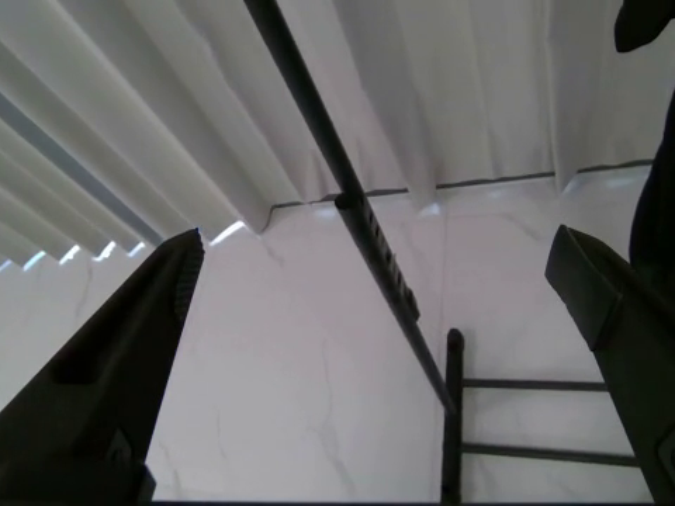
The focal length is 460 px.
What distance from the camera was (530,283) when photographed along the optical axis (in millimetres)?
1137

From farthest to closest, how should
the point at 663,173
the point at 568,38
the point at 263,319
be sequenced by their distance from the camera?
the point at 263,319 → the point at 568,38 → the point at 663,173

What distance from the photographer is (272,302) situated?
1375mm

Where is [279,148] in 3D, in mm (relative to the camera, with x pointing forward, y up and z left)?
(1394, 318, 176)

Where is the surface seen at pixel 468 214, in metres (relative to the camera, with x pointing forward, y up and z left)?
(1.317, 0.111, -0.381)

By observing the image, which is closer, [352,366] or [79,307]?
[352,366]

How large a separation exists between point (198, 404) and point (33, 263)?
3.774 ft

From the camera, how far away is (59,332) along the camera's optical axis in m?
1.609

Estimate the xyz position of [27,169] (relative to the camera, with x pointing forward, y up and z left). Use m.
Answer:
(1.436, 0.264, 0.977)

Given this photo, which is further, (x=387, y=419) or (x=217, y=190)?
(x=217, y=190)

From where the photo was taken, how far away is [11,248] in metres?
1.861

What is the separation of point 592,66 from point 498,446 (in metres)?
0.868

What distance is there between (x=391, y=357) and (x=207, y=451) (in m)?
0.532

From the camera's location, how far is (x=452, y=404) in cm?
93.0

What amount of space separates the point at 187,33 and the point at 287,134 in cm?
36.9

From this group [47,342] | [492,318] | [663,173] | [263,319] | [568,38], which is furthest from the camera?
[47,342]

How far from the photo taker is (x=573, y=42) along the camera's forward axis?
3.171ft

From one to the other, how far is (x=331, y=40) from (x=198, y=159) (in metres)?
0.536

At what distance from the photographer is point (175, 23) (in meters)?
1.093

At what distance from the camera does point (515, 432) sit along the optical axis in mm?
957

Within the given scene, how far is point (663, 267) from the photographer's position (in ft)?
1.980

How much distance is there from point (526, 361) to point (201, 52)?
1084mm

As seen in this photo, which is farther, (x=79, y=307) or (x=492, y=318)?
(x=79, y=307)
